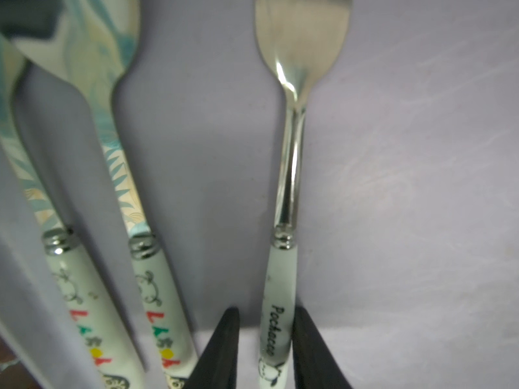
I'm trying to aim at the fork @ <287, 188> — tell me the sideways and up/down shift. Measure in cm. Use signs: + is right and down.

0.7, -5.8

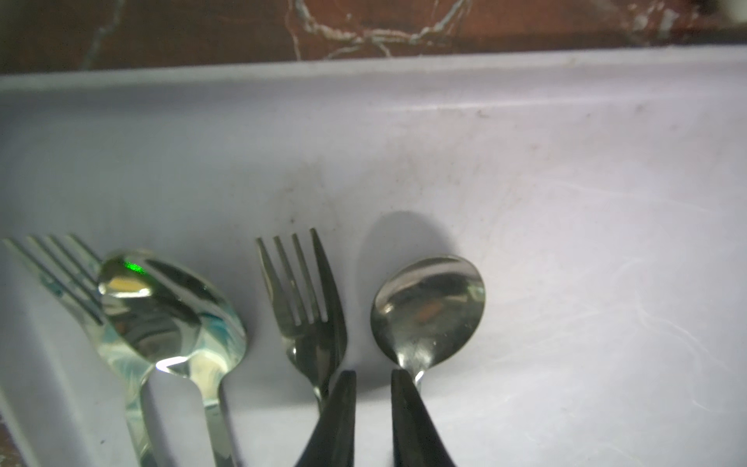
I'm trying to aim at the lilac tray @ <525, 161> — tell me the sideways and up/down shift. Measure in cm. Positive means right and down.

4.8, -6.9

